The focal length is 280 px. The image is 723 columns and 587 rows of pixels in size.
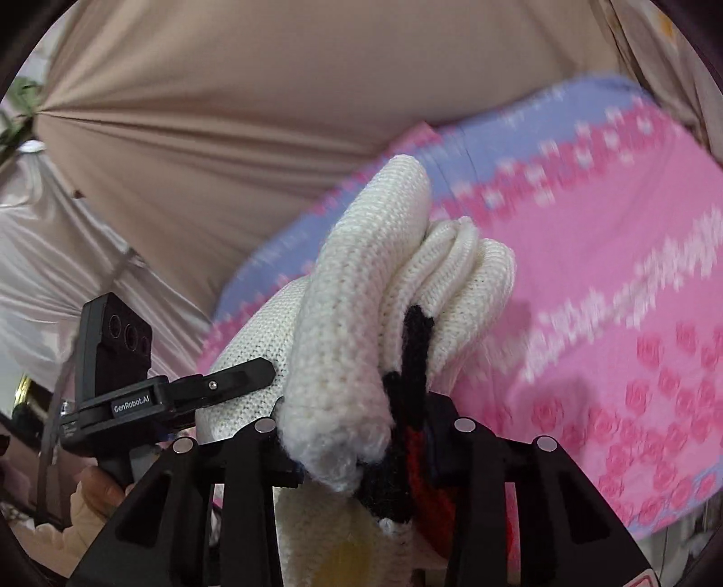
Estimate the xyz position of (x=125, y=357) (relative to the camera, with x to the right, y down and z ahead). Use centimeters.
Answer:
(-21.2, 5.0, 18.2)

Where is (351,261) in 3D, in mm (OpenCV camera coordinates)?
(-3, -15, 101)

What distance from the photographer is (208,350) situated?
34.24 inches

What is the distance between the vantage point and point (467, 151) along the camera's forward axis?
474 mm

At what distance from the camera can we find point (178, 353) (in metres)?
0.94

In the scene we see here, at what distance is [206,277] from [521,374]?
100.0 centimetres

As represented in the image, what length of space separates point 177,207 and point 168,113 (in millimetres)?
311

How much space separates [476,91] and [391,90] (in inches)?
7.26

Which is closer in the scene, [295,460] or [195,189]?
[295,460]

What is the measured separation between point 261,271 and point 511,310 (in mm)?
712

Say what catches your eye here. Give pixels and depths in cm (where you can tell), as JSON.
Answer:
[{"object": "beige curtain", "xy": [225, 113], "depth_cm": 50.1}, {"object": "sweater", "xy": [371, 297]}, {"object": "bedspread", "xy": [609, 270]}]

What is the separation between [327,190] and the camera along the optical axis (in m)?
0.75

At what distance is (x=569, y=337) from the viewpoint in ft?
0.76

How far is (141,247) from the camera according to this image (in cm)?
72.0

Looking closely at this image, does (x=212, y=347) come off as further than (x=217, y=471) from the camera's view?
Yes

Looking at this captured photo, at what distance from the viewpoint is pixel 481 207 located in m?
0.40

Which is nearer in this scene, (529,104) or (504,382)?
(504,382)

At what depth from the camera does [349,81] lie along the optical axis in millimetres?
454
